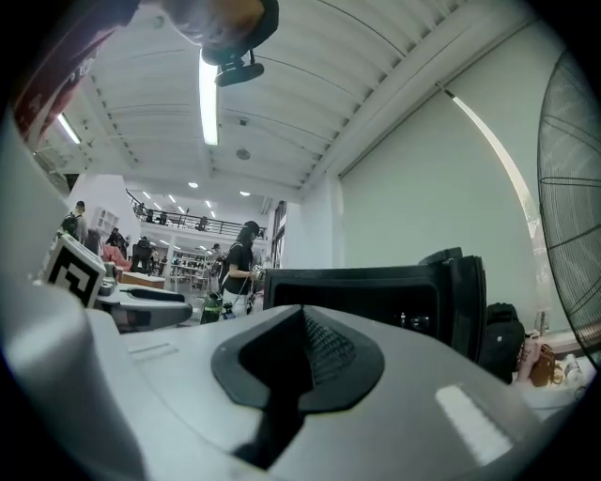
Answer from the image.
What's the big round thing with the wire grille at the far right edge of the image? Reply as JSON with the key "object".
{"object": "fan"}

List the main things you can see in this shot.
A grey gripper body with black parts, an open black case or bin, a wire-grilled fan, a black-and-white marker, several people, a railed upper level and ceiling lights.

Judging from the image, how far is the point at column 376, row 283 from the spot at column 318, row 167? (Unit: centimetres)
242

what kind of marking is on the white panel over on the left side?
black and white square fiducial-style marker

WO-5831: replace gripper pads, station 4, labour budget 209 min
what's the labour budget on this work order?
209 min

